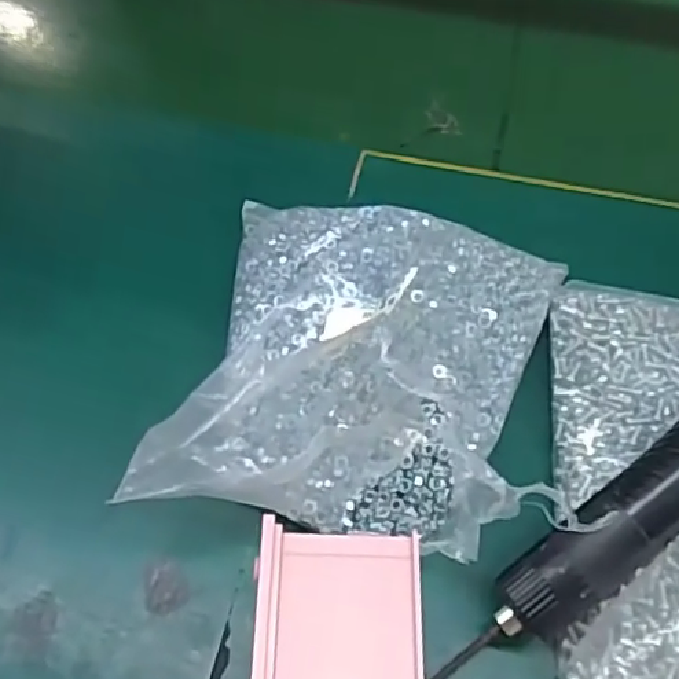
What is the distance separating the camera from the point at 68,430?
0.525 metres

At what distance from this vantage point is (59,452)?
51.6 cm

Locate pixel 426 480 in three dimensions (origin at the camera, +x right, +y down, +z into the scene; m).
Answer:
(0.042, 0.068, 0.368)

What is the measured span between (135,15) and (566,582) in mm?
554

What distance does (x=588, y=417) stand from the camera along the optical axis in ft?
1.270

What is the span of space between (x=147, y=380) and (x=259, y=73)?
293 mm

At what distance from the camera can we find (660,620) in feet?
1.091

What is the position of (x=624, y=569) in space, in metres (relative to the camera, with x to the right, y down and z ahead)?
(0.120, 0.097, 0.323)

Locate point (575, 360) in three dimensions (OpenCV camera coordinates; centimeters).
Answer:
(12.5, 1.1, 40.5)

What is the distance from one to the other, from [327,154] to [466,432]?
15.17 inches

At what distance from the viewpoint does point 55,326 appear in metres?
0.523

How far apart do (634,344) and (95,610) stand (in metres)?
0.298

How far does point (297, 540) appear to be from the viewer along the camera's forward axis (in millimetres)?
271

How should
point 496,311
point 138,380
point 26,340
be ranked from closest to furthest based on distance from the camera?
point 496,311 → point 26,340 → point 138,380

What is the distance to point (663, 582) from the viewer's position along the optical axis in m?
0.338

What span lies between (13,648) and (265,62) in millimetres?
509

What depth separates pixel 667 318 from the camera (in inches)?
16.42

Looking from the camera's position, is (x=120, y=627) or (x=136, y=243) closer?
(x=120, y=627)

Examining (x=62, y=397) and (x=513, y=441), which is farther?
(x=62, y=397)

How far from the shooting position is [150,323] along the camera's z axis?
57.7 centimetres

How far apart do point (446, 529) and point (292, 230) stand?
18.4cm

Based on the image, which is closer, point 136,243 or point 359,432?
point 359,432

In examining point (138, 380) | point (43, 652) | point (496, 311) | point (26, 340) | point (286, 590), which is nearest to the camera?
point (286, 590)
